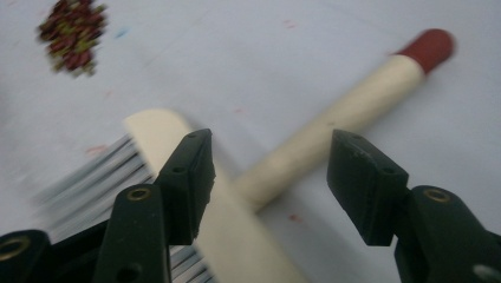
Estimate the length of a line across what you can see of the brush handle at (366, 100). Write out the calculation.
Actual size ≈ 16.1 cm
Edge pixels: (245, 199), (449, 34)
Size in pixels = √((449 − 245)² + (199 − 34)²) = 262 px
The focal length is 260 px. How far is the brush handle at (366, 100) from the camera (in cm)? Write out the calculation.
Distance from the camera = focal length × actual size / size in pixels = 260 × 16.1 / 262 = 16.0 cm
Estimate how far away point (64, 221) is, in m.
0.158
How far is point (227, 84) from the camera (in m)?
0.181
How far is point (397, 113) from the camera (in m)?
0.157
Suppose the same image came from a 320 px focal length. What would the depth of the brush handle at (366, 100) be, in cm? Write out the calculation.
Distance from the camera = focal length × actual size / size in pixels = 320 × 16.1 / 262 = 19.7 cm
